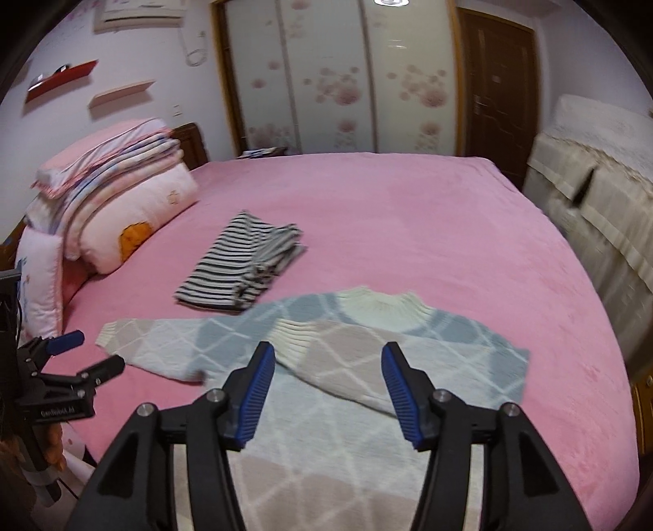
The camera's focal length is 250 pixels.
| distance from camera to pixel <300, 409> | 12.0 inches |
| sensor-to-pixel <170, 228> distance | 34.0 inches |
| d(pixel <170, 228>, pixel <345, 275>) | 31.1 inches |
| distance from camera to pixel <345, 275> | 20.4 inches |
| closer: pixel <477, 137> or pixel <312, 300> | Pixel <312, 300> |
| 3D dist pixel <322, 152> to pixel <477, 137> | 67.3 inches |
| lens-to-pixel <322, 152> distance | 82.2 inches |
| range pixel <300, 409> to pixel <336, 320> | 6.4 inches |
